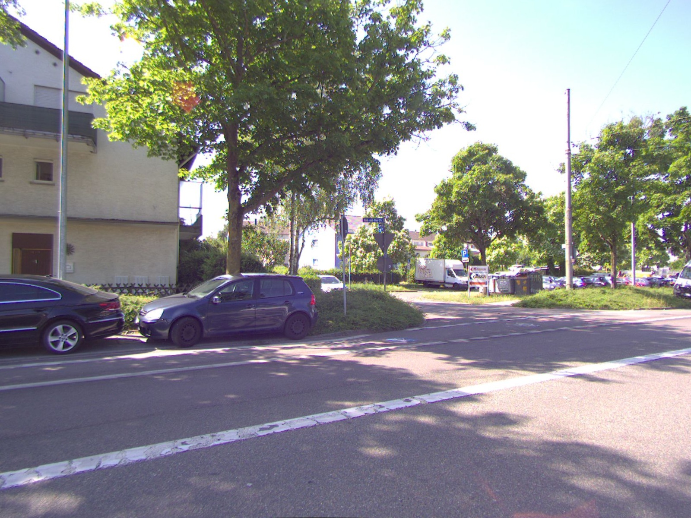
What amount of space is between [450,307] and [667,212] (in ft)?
79.1

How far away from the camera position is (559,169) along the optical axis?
84.7ft

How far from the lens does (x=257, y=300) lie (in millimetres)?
9456

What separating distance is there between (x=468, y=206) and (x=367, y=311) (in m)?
16.3

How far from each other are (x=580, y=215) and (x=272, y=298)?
816 inches

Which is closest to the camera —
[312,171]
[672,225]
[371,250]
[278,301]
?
[278,301]

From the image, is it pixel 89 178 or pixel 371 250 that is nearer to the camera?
pixel 89 178

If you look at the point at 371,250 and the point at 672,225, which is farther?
the point at 371,250

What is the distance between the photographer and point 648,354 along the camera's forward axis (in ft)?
25.3

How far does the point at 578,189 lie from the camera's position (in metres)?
22.3

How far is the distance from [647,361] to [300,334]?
6577 millimetres

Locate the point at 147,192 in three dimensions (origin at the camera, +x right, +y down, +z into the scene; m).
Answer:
(-8.17, -2.64, 17.09)

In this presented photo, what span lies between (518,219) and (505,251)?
28.2 meters

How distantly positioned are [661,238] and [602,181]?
11.8 meters

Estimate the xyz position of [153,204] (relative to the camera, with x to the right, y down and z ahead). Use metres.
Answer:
(-7.97, -2.16, 17.19)

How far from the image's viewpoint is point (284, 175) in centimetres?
1196

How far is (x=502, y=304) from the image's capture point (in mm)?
20331

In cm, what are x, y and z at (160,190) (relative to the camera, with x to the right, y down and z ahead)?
(-774, -273, 1732)

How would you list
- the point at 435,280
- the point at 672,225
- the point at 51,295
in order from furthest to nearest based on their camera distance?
the point at 435,280 → the point at 672,225 → the point at 51,295

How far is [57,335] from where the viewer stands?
7.52m

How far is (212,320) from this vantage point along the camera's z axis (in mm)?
8900

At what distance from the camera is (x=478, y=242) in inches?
1156

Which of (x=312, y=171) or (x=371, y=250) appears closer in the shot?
(x=312, y=171)
